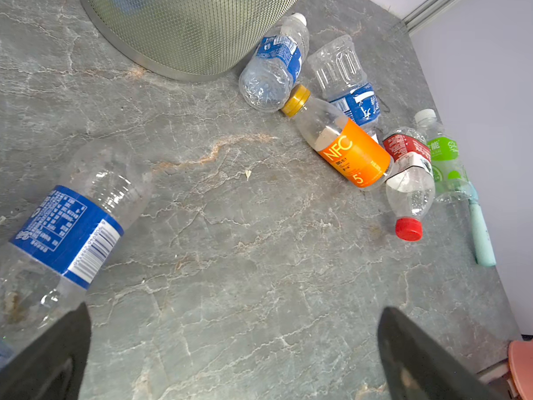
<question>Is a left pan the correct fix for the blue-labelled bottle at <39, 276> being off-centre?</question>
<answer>yes</answer>
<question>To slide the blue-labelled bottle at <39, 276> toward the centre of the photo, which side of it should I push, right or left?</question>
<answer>left</answer>
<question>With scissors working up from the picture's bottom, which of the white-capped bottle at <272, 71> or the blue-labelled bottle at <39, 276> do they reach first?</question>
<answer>the blue-labelled bottle</answer>
